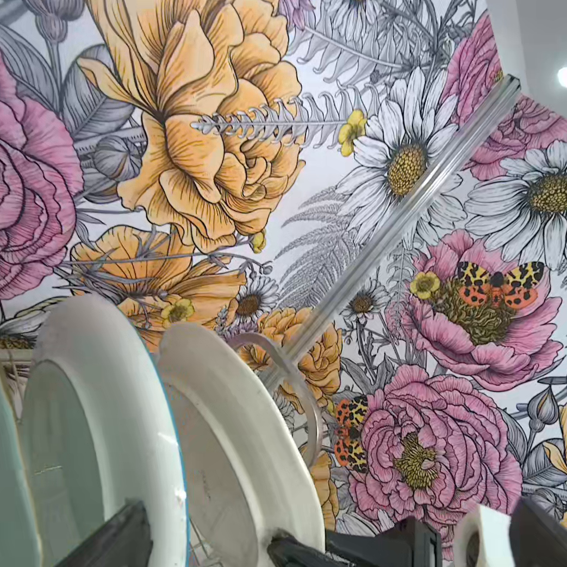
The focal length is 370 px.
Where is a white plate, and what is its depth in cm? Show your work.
Pixel: (253, 492)
Edges: (169, 327), (271, 540)
Size in pixels = √((271 - 169)² + (540 - 327)²) = 236 px
Physical size ≈ 13.9 cm
Depth = focal length × physical size / size in pixels = 370 × 13.9 / 236 = 21.8 cm
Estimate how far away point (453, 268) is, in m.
0.76
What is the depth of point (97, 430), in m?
0.18
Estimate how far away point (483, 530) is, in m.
0.17
